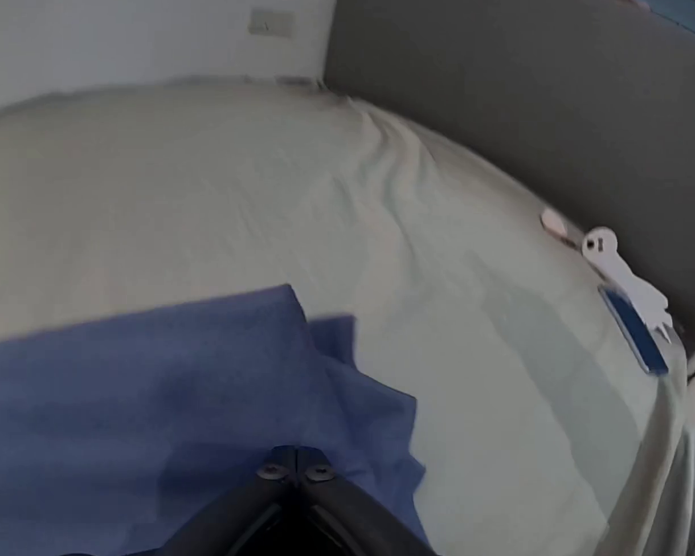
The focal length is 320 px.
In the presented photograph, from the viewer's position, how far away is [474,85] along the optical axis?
66.8 centimetres

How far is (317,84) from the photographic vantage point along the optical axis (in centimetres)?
121.1

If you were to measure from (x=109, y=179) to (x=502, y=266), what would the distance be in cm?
45.9

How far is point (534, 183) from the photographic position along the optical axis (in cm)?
61.5

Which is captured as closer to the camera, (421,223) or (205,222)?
(205,222)

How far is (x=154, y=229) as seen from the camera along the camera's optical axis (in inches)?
9.65

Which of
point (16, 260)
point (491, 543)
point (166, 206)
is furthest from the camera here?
point (166, 206)

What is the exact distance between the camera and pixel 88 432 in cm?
10.6

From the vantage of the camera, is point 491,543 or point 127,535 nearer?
point 127,535

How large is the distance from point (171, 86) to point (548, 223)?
1.146m

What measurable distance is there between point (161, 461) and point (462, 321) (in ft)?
0.733

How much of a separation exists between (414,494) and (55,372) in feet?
0.644

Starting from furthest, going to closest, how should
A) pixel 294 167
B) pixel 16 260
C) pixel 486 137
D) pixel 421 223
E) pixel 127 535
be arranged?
1. pixel 486 137
2. pixel 294 167
3. pixel 421 223
4. pixel 16 260
5. pixel 127 535

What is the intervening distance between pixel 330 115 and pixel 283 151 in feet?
1.148

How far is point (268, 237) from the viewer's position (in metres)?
0.271

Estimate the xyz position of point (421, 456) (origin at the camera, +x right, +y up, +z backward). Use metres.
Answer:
(0.042, -0.092, -0.152)

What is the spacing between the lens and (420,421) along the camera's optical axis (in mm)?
169

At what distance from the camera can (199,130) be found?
19.01 inches

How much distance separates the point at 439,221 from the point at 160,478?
36.4 centimetres

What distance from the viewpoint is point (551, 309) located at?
30.0cm

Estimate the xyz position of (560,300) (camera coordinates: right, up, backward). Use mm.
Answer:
(242, -20, -321)

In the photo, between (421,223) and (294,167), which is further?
(294,167)

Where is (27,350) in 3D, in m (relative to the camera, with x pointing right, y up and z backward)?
(-0.179, -0.037, -0.118)
